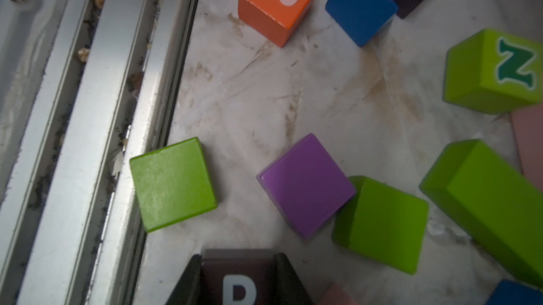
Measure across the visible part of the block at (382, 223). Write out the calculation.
Physical size ≈ 2.9 cm
Endpoints: (369, 257), (397, 189)
Size in pixels = √((397 - 369)² + (257 - 189)²) = 74 px
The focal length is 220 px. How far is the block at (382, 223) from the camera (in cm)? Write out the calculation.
Depth = focal length · physical size / size in pixels = 220 · 2.9 / 74 = 8.6 cm
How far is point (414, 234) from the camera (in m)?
0.090
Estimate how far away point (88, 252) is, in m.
0.099
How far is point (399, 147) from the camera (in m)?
0.111
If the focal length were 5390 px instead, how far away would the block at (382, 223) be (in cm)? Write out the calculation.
Depth = focal length · physical size / size in pixels = 5390 · 2.9 / 74 = 211.2 cm
